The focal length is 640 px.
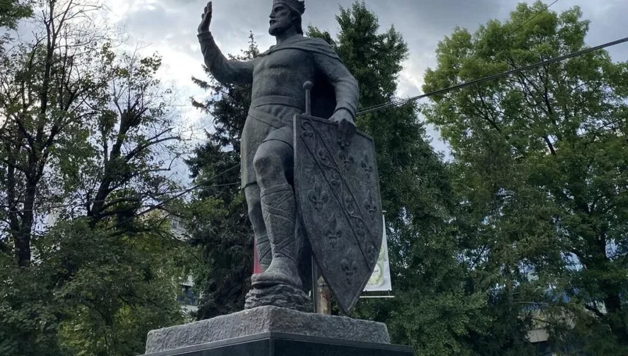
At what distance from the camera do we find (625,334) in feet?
64.4

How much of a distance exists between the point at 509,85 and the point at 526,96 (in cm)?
79

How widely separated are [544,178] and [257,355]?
1959 centimetres

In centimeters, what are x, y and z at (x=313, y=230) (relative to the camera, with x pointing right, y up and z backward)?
(-1, -34, -418)

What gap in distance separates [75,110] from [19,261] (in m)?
4.19

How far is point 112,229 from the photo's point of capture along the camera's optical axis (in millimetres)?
17453

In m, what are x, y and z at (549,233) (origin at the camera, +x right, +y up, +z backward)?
(6.99, -1.64, -19.03)

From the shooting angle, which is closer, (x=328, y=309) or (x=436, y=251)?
(x=328, y=309)

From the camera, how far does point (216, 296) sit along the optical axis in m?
19.3

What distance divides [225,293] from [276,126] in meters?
15.4

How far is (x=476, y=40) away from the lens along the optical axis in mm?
25406

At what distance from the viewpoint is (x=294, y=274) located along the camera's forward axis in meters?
4.16

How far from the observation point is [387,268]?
14.4 m

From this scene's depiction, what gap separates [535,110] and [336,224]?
20773mm

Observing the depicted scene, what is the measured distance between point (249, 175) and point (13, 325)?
35.9 feet

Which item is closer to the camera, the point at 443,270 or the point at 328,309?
the point at 328,309

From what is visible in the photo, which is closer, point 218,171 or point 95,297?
point 95,297

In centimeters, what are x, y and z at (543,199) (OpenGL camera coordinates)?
(718, -68, -2014)

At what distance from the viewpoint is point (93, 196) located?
55.2ft

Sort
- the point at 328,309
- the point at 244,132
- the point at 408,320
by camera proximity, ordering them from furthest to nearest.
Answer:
1. the point at 408,320
2. the point at 328,309
3. the point at 244,132

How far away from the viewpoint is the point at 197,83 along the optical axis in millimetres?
22172

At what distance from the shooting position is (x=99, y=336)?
53.6 feet

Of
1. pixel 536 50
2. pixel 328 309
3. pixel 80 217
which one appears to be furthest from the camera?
pixel 536 50
